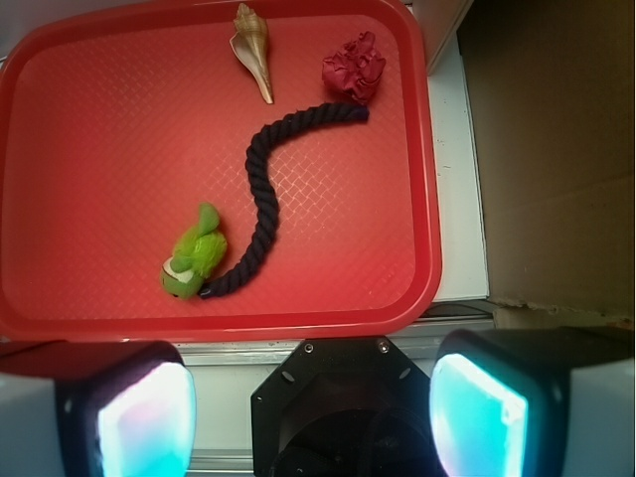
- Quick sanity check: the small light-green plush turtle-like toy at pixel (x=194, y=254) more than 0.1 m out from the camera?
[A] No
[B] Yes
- [B]
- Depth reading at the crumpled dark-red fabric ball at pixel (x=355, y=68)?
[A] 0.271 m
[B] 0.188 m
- [A]
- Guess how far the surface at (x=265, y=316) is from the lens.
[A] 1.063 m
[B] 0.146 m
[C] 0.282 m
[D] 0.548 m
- [C]
